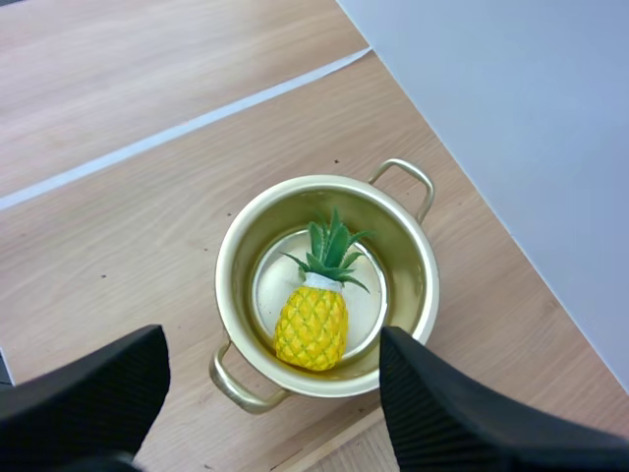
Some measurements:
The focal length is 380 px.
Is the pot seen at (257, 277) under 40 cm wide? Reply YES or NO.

YES

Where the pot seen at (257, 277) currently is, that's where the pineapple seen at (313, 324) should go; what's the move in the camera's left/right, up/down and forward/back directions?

left by 5.0 cm, up by 2.8 cm and forward by 5.7 cm

